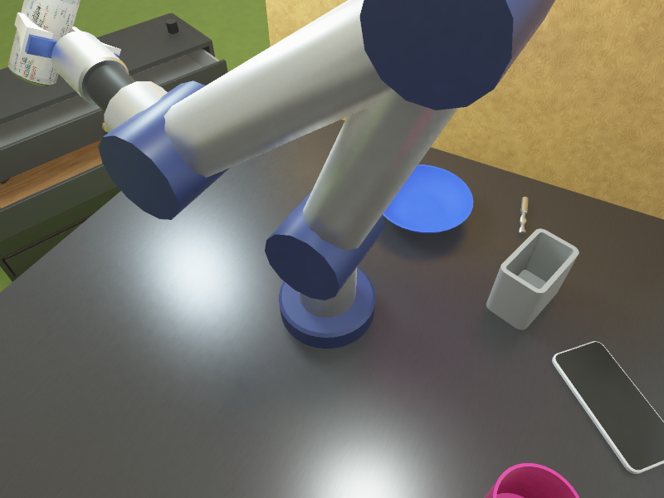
I'd like to know which is nearer the camera: the surface at x=412, y=46 or the bin at x=535, y=270. Answer: the surface at x=412, y=46
I'd like to know which is nearer the camera: the phone at x=614, y=405 or the bowl at x=430, y=202. Answer: the phone
I'd like to know which is nearer the camera: the surface at x=285, y=300 or the surface at x=15, y=129. Answer: the surface at x=285, y=300
I'd like to know which is nearer the camera: the surface at x=501, y=139 or the surface at x=366, y=280. Answer: the surface at x=366, y=280
What's the depth to the surface at x=633, y=397? Answer: 607 millimeters
quick q: the surface at x=148, y=403 under 1000 millimeters from the cam? Answer: yes
Roughly how far is the bin at x=535, y=270 from the bowl at x=430, y=202 in the actual scene? Answer: 199 millimeters
In the actual world, the phone at x=614, y=405 is how far from the surface at x=501, y=139? Answer: 566 millimeters
